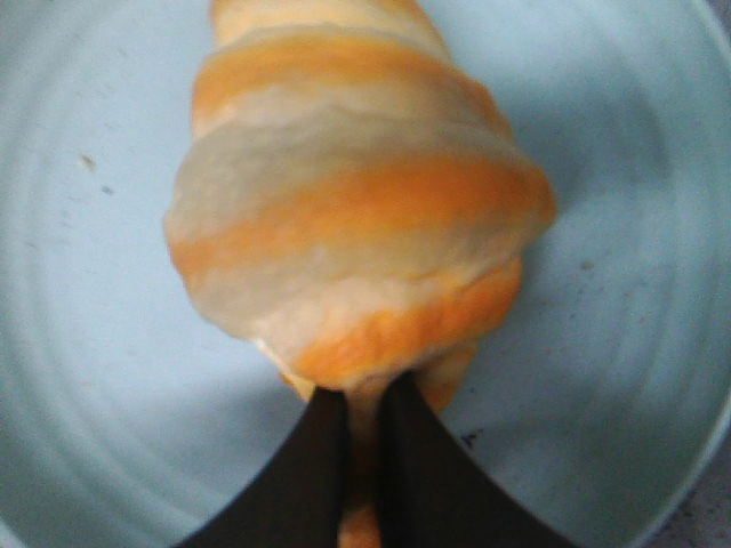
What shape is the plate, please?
Round
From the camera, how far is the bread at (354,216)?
10.2 centimeters.
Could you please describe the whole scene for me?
A bread roll or pastry with golden-orange and pale bands lies on a pale blue-green plate, with a few small crumbs or specks around it. The dark fingers of a gripper reach in from the bottom edge, at the near end of the bread. The picture is somewhat blurry.
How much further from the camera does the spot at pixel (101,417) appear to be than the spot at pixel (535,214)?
It's 2.8 centimeters farther away.
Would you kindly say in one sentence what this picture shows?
It shows a banded, golden-brown bread roll or pastry on a pale blue-green plate, with dark gripper fingers at its near end.
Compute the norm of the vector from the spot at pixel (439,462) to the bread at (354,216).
Roughly 4.5 centimeters in a straight line.
